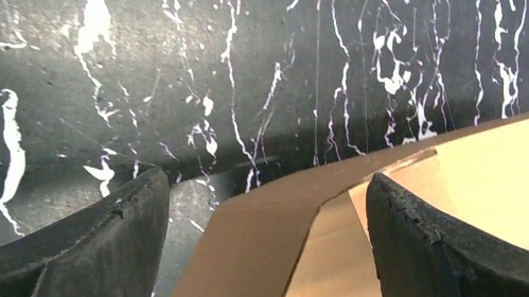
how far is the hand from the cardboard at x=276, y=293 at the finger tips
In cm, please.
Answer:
3.6
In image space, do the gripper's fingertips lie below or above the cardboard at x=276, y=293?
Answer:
above
